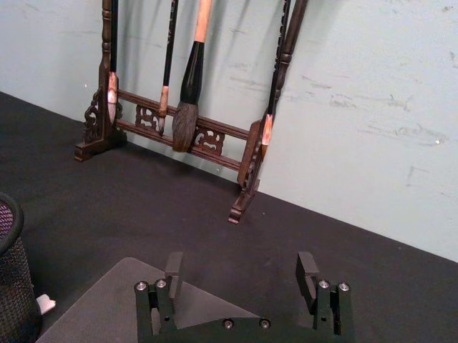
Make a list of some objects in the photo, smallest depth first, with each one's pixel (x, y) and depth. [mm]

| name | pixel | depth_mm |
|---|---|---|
| white plastic piece | [46, 304] | 219 |
| dark gray mat | [106, 313] | 223 |
| dark gray mat | [81, 219] | 312 |
| calligraphy brush | [269, 118] | 334 |
| calligraphy brush | [184, 121] | 356 |
| calligraphy brush | [164, 98] | 376 |
| calligraphy brush | [113, 83] | 394 |
| wooden brush stand | [100, 135] | 439 |

